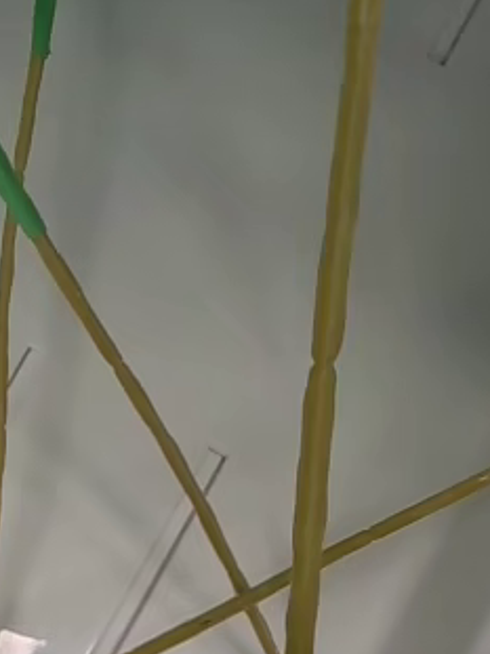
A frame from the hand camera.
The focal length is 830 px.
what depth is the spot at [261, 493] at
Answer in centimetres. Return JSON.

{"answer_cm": 19.6}

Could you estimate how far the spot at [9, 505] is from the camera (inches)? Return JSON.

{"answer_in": 7.4}

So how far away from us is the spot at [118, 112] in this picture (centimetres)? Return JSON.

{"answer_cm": 18.7}

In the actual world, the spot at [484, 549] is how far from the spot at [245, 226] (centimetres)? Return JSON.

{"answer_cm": 8.9}

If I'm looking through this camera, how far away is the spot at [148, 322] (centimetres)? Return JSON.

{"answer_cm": 19.0}

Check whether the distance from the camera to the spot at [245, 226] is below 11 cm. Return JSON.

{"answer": false}

